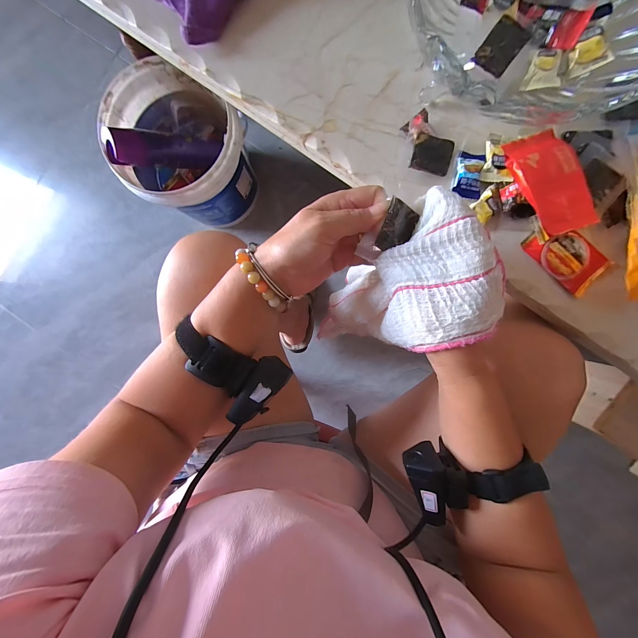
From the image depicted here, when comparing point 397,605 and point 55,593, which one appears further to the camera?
point 397,605

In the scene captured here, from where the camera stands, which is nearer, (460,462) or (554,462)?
(460,462)

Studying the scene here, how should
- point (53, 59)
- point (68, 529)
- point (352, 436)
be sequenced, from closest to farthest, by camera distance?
point (68, 529) < point (352, 436) < point (53, 59)

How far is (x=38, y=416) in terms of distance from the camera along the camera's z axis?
0.88 metres

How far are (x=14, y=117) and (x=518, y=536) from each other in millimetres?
1306

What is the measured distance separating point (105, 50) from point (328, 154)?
0.92m

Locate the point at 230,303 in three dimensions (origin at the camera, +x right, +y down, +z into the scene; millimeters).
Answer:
(-76, -13, 238)

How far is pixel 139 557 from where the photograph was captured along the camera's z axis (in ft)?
0.45

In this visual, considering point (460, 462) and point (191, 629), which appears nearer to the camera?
point (191, 629)

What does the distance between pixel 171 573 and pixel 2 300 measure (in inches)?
42.63

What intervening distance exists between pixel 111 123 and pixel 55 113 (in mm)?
410

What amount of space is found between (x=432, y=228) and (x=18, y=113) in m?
1.12

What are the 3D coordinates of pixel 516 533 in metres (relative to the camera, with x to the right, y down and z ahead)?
(0.162, 0.176, 0.228)

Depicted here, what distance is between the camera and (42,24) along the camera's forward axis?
733 mm

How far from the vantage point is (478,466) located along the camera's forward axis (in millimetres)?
236

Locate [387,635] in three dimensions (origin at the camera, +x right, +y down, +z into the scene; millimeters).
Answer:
(36, 163, 144)

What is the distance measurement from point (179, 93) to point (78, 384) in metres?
0.86

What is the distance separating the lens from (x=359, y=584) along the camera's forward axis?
15.5cm

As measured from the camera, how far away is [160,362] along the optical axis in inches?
9.73

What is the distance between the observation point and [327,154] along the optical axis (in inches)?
12.06

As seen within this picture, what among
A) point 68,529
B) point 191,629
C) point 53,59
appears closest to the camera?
point 191,629

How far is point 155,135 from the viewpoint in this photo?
537mm

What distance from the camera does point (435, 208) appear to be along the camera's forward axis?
216 mm
